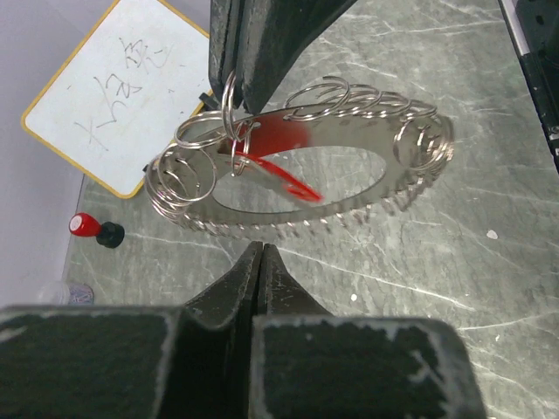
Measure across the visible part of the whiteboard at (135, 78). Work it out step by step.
Physical size: about 29.4 cm
Endpoints: (72, 162), (182, 17)
Size in the image = sqrt((182 - 72)^2 + (162 - 17)^2) = 182 px
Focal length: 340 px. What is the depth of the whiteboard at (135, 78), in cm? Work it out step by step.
Distance = focal length * physical size / size in the image = 340 * 29.4 / 182 = 54.9 cm
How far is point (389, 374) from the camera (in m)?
0.031
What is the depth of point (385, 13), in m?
0.509
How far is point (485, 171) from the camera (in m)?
0.379
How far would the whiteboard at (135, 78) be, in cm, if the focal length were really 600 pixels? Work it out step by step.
Distance = focal length * physical size / size in the image = 600 * 29.4 / 182 = 96.9 cm
